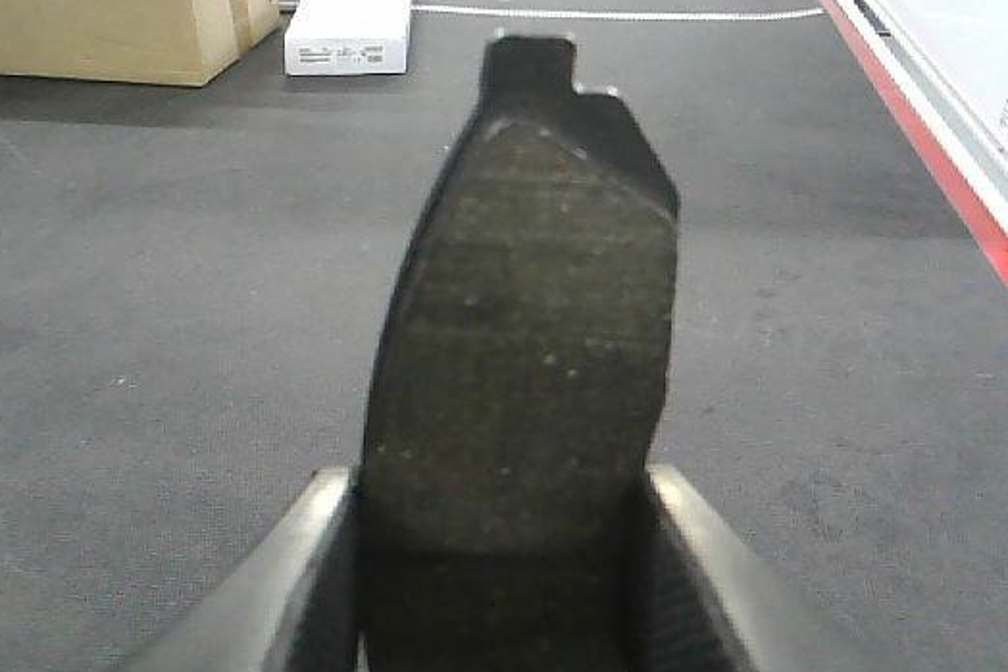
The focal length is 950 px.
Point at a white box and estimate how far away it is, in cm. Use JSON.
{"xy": [347, 29], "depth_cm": 110.0}
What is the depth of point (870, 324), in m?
0.662
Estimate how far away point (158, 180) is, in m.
0.868
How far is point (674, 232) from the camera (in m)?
0.116
